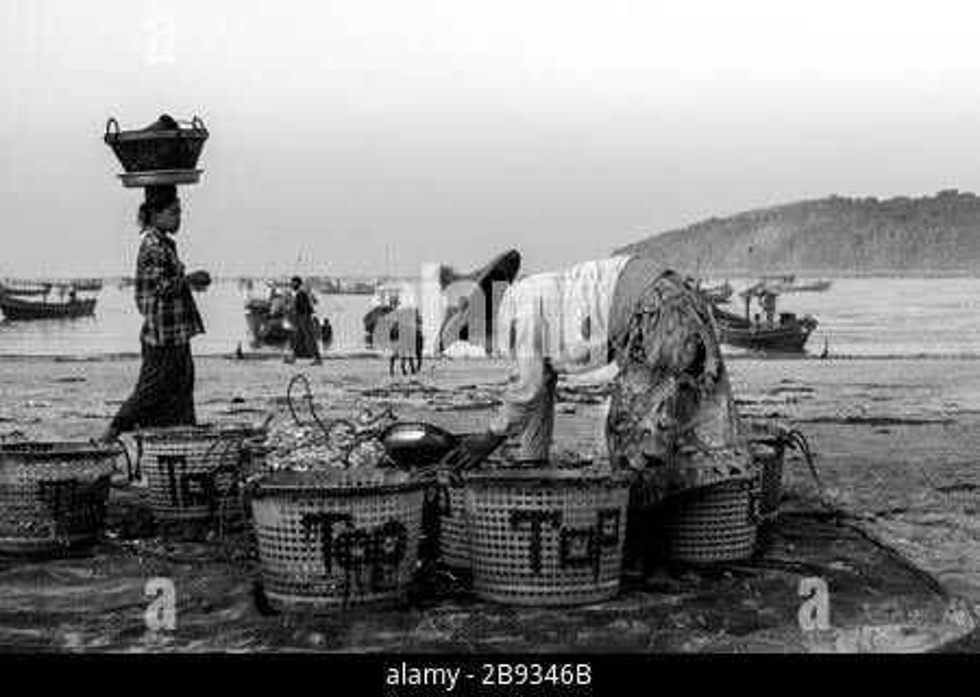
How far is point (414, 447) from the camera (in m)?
5.633
